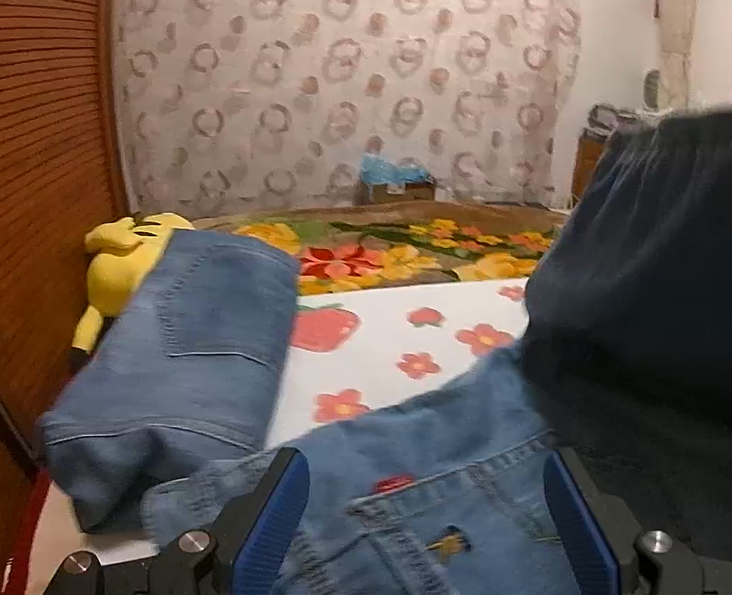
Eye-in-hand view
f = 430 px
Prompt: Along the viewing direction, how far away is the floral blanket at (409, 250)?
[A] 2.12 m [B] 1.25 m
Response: B

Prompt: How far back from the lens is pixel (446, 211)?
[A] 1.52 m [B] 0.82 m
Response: A

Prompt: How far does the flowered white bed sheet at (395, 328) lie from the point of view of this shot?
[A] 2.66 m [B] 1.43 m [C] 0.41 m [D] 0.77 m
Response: C

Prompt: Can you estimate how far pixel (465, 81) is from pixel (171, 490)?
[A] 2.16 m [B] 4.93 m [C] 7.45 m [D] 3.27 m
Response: A

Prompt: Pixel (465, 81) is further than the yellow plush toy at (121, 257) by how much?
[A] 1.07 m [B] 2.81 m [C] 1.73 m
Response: A

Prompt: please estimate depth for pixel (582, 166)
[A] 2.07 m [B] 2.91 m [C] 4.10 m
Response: A

